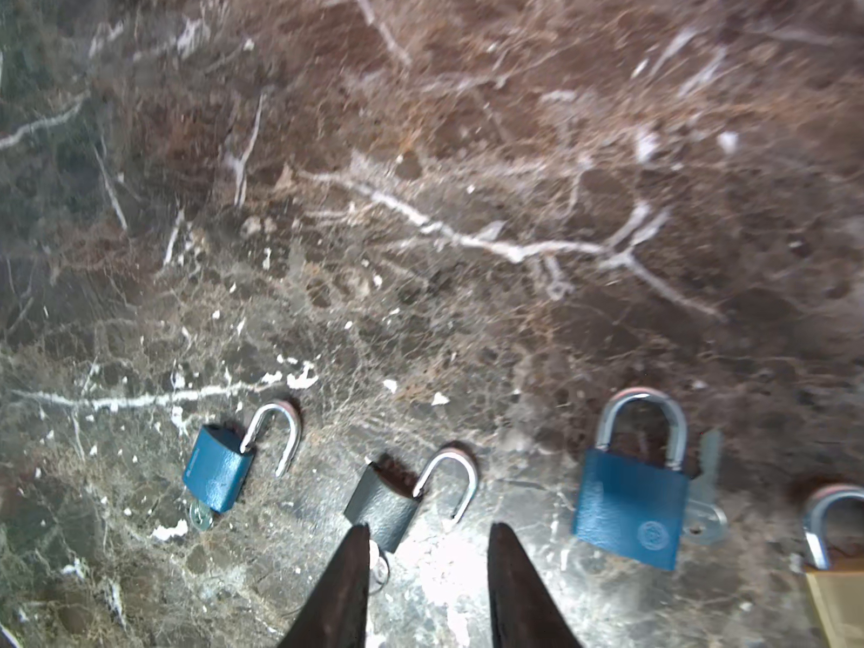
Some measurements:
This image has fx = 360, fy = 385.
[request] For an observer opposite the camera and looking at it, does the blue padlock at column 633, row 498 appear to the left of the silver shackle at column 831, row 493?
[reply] no
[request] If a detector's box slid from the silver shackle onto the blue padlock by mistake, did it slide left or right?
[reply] left
